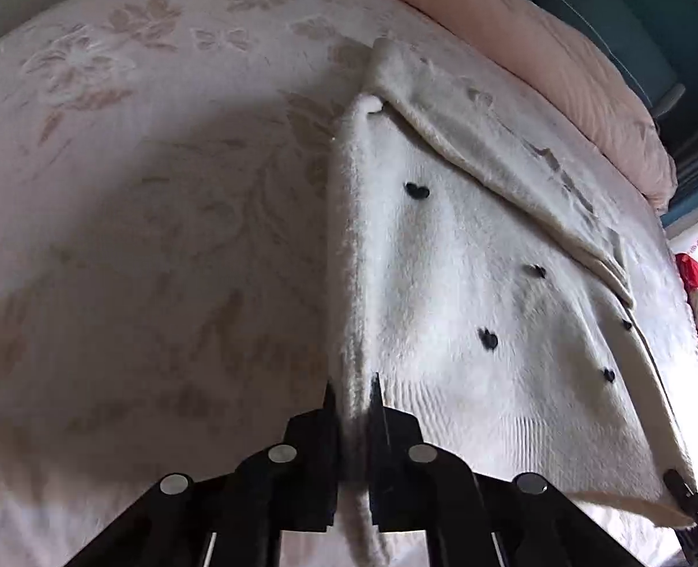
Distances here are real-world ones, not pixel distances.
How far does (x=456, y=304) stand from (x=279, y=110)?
0.702 feet

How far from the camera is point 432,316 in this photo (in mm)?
241

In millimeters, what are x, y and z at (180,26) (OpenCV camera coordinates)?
(-174, -269, 269)

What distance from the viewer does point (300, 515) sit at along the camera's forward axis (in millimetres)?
67

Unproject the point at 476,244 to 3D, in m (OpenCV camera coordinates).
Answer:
(0.115, -0.036, 0.310)

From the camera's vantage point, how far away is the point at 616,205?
0.729m

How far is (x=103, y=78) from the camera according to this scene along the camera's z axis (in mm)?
203

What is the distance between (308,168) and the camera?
0.257 m

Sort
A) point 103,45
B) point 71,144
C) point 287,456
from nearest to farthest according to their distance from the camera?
point 287,456, point 71,144, point 103,45

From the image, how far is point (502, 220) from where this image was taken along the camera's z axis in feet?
1.147

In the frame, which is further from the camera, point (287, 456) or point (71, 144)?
point (71, 144)

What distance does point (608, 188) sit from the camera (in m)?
0.760

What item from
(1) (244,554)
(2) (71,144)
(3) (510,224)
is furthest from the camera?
(3) (510,224)

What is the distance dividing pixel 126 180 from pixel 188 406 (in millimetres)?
142

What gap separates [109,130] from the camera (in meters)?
0.191

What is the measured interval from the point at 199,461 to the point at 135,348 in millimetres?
64

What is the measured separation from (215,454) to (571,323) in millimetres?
341

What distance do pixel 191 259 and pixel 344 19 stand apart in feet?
1.509

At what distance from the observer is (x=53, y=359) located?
0.129m

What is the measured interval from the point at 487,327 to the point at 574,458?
151mm

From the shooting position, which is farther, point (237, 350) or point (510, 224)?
point (510, 224)

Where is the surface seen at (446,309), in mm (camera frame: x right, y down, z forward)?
(71, 19, 253)

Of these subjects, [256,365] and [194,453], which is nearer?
[194,453]
